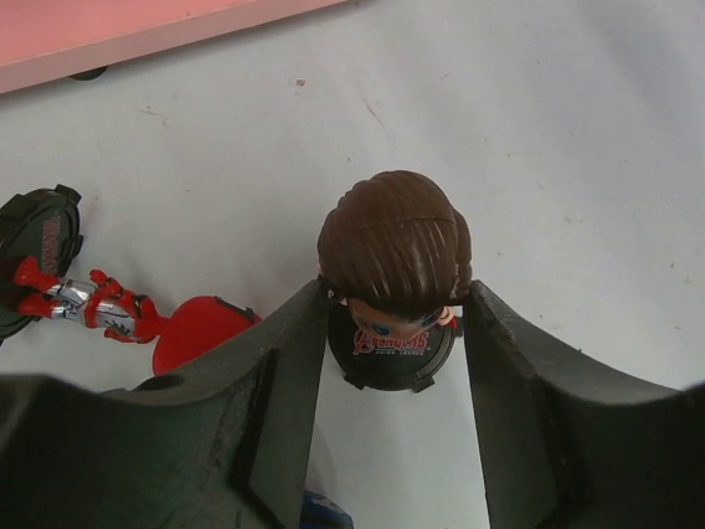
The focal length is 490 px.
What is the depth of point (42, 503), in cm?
3.7
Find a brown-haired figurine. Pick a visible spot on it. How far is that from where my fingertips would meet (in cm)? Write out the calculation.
Where the fingertips would meet: pixel (392, 292), depth: about 14.9 cm
Brown-haired figurine: pixel (392, 244), depth: about 12.6 cm
Ahead = object depth - fingertip depth = 12.6 - 14.9 = -2.3 cm
Right of the fingertips: about 0.0 cm
Down from the fingertips: about -1.5 cm
Distance = sqrt(ahead^2 + right^2 + down^2) = sqrt((-2.3)^2 + 0.0^2 + (-1.5)^2) = 2.7 cm
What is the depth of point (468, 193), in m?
0.231
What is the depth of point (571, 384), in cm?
7.2
